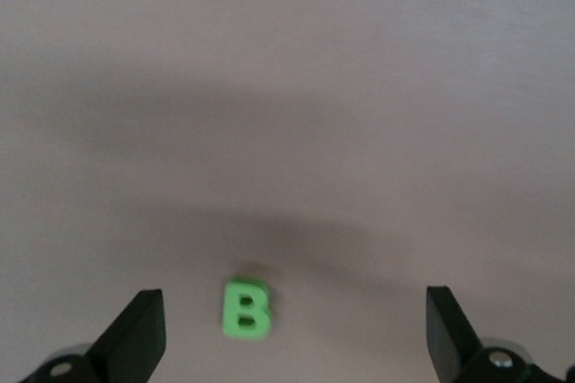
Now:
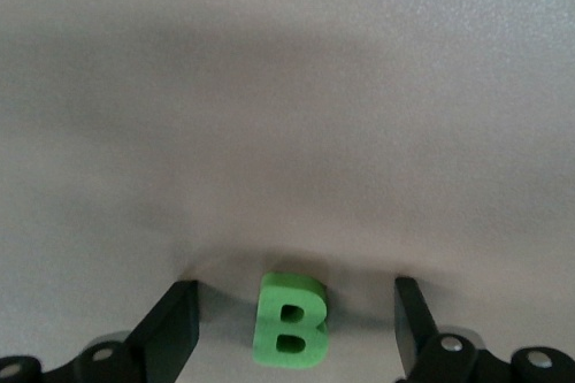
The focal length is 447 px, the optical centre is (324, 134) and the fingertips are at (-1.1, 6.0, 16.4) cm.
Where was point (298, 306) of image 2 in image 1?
[250, 296]
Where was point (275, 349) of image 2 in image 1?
[237, 326]
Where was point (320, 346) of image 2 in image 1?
[266, 324]
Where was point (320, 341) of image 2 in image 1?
[266, 320]
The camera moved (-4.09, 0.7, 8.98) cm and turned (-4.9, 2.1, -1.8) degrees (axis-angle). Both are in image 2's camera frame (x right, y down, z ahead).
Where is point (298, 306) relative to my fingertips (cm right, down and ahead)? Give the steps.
Same point in image 1: (250, 296)
Lens distortion: small
Without the rotation = (250, 296) rotated by (4.9, -2.1, 1.8) degrees = (231, 252)
Shift in x = 231 - 298 = -67 px
Pixels from centre = 231 - 324 = -93 px
Depth = (focal length * move right - pixels from centre * move ahead) / shift = (447 * (-4.09) - (-93) * 8.98) / (-67) = (-1828.23 - (-835.14)) / (-67) = -993.09 / (-67) = 14.8 cm
Right of the camera = (x - centre x) * depth / focal length = (298 - 324) * 14.8 / 447 = -0.9 cm
Down from the camera = (y - centre y) * depth / focal length = (306 - 134) * 14.8 / 447 = 5.7 cm
From the fingertips = (right, down, depth) - fingertips = (-0.9, 5.7, 14.8) - (-1.1, 6.0, 16.4) = (0.2, -0.3, -1.6) cm
If I closed now, would that point be between the fingertips? yes
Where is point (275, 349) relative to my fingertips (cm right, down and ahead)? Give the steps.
Same point in image 1: (237, 326)
Lens distortion: small
Without the rotation = (237, 326) rotated by (4.9, -2.1, 1.8) degrees = (218, 281)
Shift in y = 281 - 349 = -68 px
Pixels from centre = 281 - 134 = 147 px
Depth = (focal length * move down - pixels from centre * move ahead) / shift = (447 * 0.7 - 147 * 8.98) / (-68) = (312.9 - 1320.06) / (-68) = -1007.16 / (-68) = 14.8 cm
Right of the camera = (x - centre x) * depth / focal length = (275 - 324) * 14.8 / 447 = -1.6 cm
Down from the camera = (y - centre y) * depth / focal length = (349 - 134) * 14.8 / 447 = 7.1 cm
From the fingertips = (right, down, depth) - fingertips = (-1.6, 7.1, 14.8) - (-1.1, 6.0, 16.4) = (-0.5, 1.1, -1.6) cm
If I closed now, would that point be between the fingertips? maybe
